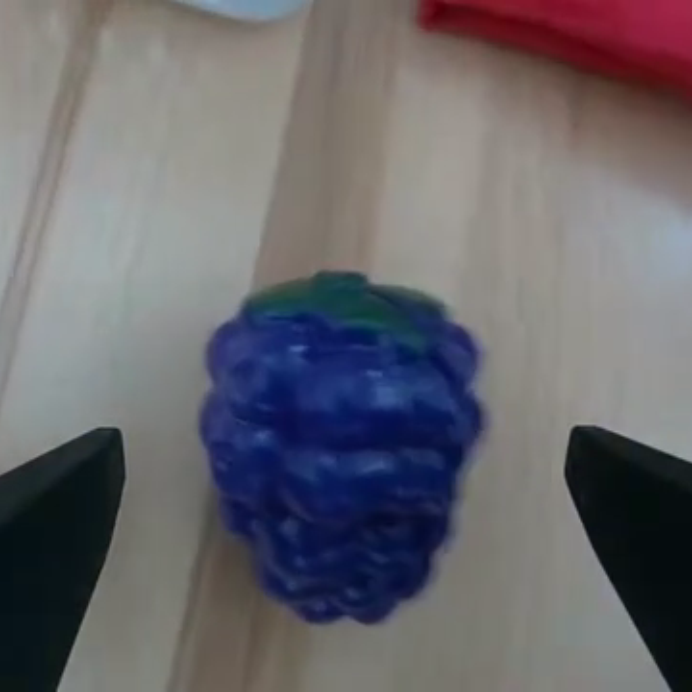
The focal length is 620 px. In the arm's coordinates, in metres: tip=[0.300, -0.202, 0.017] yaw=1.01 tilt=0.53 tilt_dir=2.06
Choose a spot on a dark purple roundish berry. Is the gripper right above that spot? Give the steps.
Dark purple roundish berry: pixel (343, 443)
Going straight down, the gripper lands at: (353, 460)
Error right in the picture: about -0.008 m
Error up in the picture: about 0.004 m
Picture right, in the arm's axes = (cos(yaw), sin(yaw)) = (cos(1.01), sin(1.01)) = (0.532, 0.847)
Picture up, in the arm's axes = (-sin(yaw), cos(yaw)) = (-0.847, 0.532)
Move = error right * picture right + error up * picture up = -0.008 * (0.532, 0.847) + 0.004 * (-0.847, 0.532) = (-0.008, -0.005) m
Target = tip + move = (0.300, -0.202) + (-0.008, -0.005) = (0.292, -0.207) m
Length of the move = sqrt((-0.008)^2 + (-0.005)^2) = 0.009 m
Lined up (within 0.02 m)? 0.009 < 0.02, so yes
